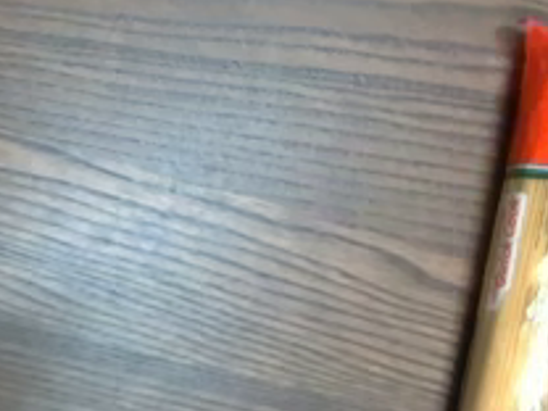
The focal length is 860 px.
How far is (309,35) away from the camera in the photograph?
377mm

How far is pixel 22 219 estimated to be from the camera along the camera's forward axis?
0.330 meters

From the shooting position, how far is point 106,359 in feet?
1.112

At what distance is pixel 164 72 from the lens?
353 millimetres

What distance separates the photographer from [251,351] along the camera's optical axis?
36.0cm

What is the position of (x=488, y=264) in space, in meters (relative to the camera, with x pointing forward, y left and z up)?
(0.390, -0.090, -0.026)

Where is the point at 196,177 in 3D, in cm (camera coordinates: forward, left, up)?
(35.6, 3.3, 1.1)

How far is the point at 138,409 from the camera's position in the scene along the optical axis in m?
0.342

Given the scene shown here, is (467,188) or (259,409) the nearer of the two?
(259,409)

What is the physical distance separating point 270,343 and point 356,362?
0.132 feet

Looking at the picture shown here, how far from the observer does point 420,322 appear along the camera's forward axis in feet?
1.270

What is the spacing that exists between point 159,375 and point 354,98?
0.144 m

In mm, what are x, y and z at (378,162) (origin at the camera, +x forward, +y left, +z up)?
(384, -43, 18)

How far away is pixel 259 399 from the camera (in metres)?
0.360

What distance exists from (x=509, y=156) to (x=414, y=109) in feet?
0.147

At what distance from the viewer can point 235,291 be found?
0.359 m

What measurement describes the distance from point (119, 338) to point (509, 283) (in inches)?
6.44

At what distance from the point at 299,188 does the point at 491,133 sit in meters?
0.094

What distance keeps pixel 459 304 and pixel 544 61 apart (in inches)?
4.33
